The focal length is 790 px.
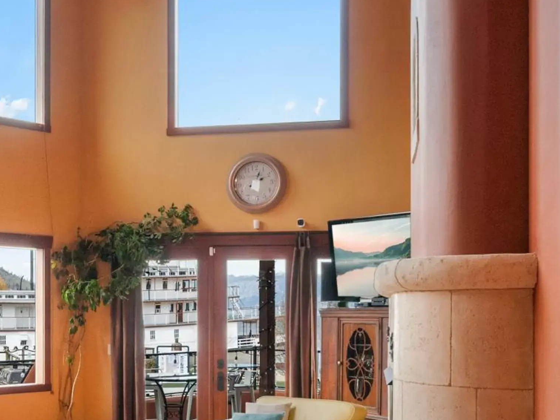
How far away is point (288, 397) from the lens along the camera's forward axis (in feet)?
23.9

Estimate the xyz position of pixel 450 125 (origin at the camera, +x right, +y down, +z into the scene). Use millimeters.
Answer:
(673, -334, 3295)

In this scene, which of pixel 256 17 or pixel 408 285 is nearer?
pixel 408 285

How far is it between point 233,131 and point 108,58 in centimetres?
159

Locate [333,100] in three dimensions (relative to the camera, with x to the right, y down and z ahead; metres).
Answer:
(0.51, -1.08, 8.06)

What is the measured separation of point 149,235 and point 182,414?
6.18 feet

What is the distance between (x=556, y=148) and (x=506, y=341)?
73 centimetres

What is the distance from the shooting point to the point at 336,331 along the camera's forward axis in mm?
7017

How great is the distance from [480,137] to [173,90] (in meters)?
5.45

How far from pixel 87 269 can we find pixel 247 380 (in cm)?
199

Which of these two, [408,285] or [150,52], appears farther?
[150,52]

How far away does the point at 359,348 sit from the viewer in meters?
6.85

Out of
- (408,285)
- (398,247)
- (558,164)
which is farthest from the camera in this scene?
(398,247)

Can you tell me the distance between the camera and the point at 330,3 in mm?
8161

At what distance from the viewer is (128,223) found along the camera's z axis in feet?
26.3

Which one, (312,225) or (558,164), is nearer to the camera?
(558,164)

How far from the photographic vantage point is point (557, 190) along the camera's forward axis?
269 cm

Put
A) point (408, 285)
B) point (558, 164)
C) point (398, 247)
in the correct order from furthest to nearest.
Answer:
point (398, 247), point (408, 285), point (558, 164)

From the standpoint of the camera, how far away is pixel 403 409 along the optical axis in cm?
328

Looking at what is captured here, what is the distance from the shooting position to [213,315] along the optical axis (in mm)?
7960

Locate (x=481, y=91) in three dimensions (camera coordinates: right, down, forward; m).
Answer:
(0.77, -0.46, 3.22)

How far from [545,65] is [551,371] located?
3.42 feet

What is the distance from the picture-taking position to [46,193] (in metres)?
7.90
